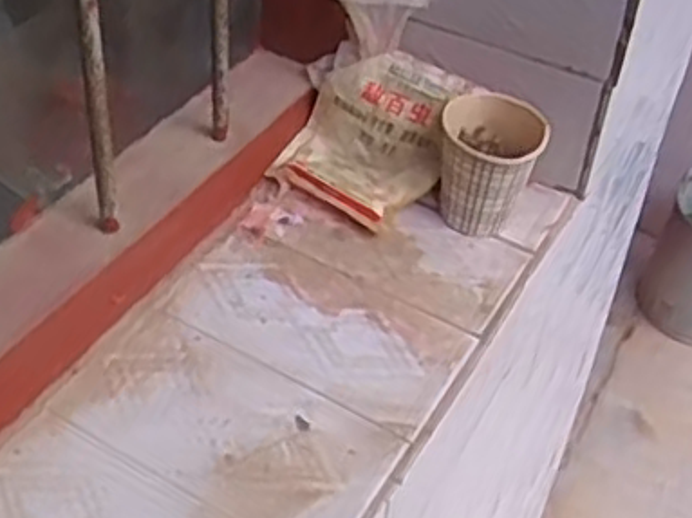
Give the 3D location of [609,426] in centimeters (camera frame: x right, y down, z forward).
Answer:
(46.1, 29.3, 180.9)

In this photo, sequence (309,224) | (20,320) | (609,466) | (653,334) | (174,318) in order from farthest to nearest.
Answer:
(653,334), (609,466), (309,224), (174,318), (20,320)

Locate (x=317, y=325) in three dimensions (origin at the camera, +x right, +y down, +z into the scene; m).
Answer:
(-0.018, 0.042, 0.647)

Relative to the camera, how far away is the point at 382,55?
71.9 centimetres

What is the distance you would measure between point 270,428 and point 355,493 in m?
0.06

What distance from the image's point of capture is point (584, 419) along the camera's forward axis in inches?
71.73

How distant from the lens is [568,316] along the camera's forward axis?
3.498ft

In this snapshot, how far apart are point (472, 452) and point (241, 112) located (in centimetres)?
51.3

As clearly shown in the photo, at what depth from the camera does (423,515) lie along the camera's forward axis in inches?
43.52

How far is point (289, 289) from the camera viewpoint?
0.67 meters

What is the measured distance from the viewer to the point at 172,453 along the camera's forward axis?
56.9 cm

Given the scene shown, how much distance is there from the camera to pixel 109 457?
0.56m

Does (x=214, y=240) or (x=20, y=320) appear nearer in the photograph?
(x=20, y=320)

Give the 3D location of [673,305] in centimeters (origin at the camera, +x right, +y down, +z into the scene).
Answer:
(61.6, 8.7, 193.9)

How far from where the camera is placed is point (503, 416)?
1.08 m

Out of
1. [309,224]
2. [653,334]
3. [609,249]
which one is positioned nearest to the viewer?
[309,224]

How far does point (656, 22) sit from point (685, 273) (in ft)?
3.36

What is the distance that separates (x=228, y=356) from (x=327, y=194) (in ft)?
0.52

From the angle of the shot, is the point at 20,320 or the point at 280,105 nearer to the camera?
the point at 20,320

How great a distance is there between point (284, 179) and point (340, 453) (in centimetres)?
23.0

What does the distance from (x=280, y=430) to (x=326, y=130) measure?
25.0cm

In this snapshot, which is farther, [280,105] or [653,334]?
[653,334]

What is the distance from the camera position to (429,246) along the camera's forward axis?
0.71 meters
